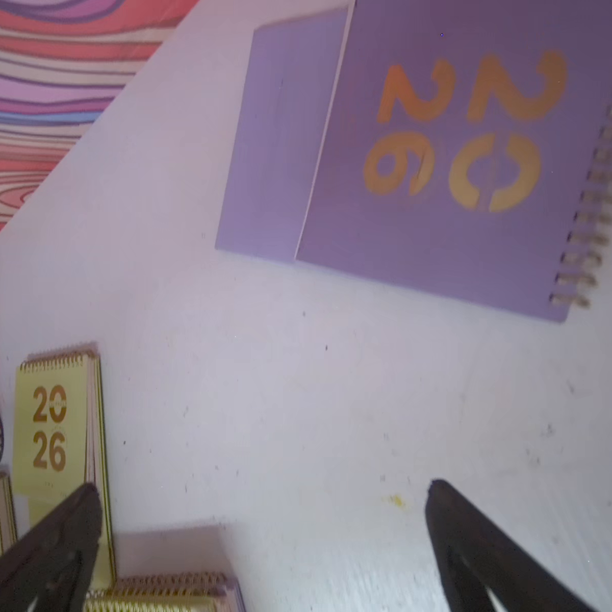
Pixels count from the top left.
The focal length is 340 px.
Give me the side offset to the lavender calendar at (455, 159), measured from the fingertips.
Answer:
4 in to the right, more or less.
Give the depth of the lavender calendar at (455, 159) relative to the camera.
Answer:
Around 7 in.
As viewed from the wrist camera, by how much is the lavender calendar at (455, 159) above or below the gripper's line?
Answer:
Approximately 3 in up.
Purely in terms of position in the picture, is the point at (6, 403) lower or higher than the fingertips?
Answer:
In the picture, the point at (6, 403) appears higher than the fingertips.
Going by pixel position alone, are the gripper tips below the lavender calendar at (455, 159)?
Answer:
Yes.
